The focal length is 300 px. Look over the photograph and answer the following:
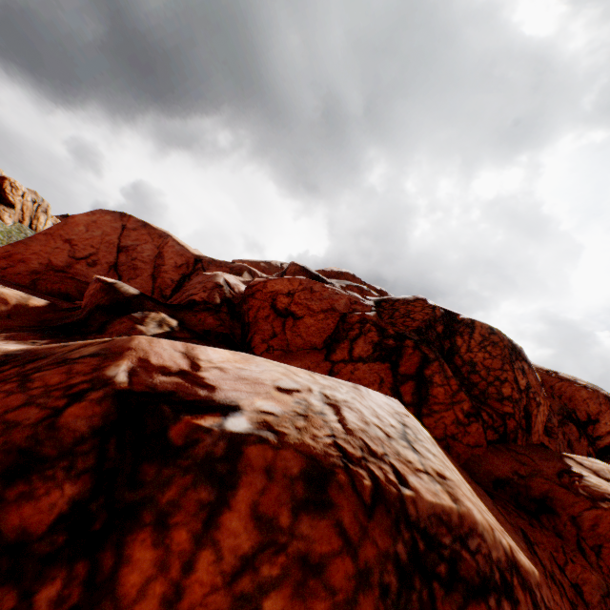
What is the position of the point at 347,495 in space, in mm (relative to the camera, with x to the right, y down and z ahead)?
(499, 2238, 3590)

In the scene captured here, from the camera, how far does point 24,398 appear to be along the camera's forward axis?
389 cm

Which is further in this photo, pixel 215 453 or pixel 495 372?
pixel 495 372

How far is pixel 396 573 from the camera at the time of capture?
3434 millimetres

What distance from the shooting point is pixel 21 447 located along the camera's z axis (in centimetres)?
332

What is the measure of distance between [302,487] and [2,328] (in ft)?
50.3

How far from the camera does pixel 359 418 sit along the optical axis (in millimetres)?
5609

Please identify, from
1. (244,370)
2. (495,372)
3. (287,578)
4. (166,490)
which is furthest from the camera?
(495,372)

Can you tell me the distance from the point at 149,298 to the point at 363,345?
1148 cm

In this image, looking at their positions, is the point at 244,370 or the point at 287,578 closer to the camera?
the point at 287,578

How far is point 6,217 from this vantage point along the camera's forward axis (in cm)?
4481

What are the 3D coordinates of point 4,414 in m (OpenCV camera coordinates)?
(-3.63, 1.32, 3.68)

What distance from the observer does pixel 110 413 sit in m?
3.85

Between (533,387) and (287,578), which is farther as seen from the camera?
(533,387)

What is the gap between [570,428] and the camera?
20859 millimetres

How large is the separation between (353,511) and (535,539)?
8.71m

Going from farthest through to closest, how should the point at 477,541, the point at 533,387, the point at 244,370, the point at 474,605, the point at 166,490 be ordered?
the point at 533,387 > the point at 244,370 > the point at 477,541 > the point at 474,605 > the point at 166,490

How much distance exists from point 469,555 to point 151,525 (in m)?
4.23

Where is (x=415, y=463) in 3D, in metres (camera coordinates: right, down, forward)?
(1.87, 2.69, 5.17)

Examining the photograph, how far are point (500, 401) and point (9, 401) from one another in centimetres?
1677

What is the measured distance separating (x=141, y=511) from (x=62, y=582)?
0.86 metres

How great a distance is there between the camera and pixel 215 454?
146 inches

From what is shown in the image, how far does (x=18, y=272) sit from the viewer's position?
22844 mm
